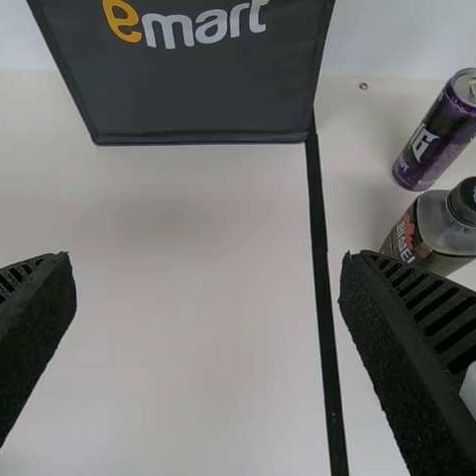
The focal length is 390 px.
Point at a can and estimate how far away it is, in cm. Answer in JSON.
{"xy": [474, 94], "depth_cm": 38.0}
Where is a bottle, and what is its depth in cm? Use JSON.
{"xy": [443, 232], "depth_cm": 33.9}
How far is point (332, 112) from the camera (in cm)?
56.2
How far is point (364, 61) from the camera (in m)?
0.571
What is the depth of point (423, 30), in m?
0.524
